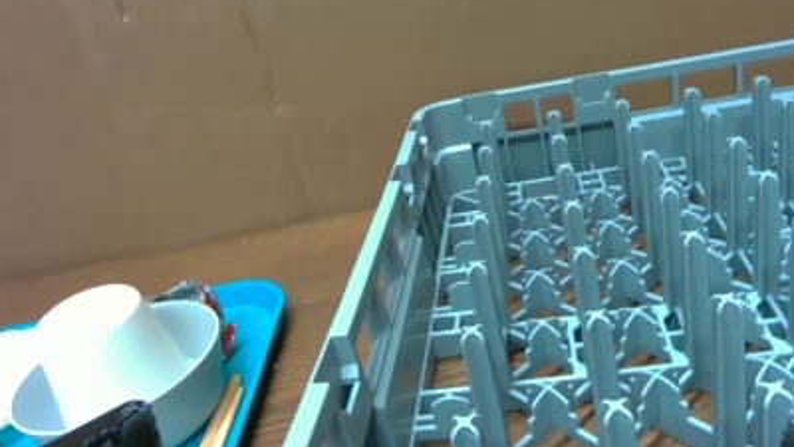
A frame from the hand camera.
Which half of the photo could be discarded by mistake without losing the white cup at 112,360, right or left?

right

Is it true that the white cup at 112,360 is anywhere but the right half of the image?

yes

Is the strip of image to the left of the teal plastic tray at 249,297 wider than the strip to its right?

no

